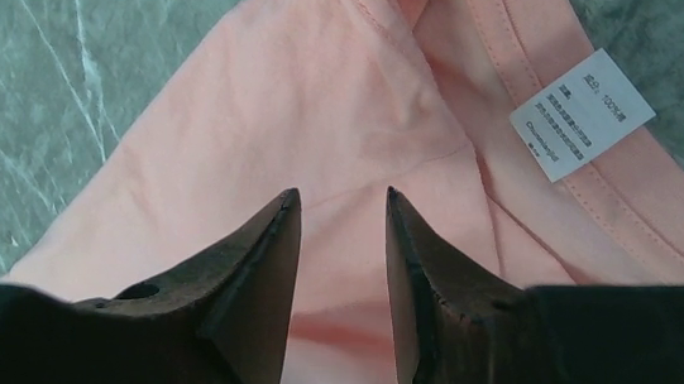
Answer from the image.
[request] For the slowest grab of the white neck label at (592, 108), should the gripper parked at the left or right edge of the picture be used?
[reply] Left
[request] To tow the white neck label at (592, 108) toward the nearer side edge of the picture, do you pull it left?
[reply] No
